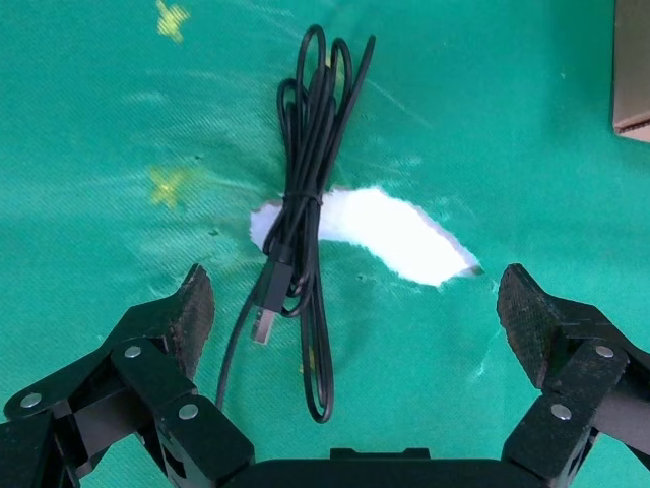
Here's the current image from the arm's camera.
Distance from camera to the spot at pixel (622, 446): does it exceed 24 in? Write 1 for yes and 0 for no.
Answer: 0
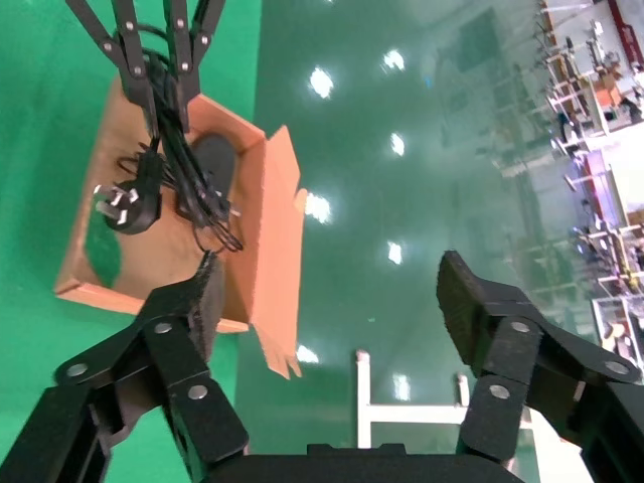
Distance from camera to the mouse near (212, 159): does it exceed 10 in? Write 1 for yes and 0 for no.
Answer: 1
